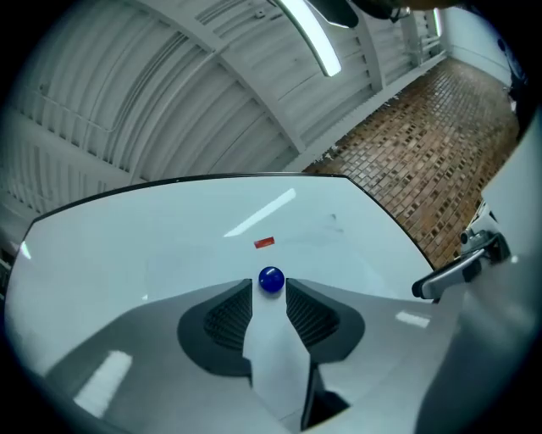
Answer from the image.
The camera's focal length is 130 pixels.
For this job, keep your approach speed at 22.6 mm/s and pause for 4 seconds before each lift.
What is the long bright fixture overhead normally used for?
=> It is normally used to light the room.
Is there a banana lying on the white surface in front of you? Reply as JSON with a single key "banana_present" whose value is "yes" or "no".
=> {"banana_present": "no"}
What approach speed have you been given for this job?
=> 22.6 mm/s
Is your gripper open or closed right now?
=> Open, fingers apart
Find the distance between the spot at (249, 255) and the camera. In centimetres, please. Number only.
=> 15.1
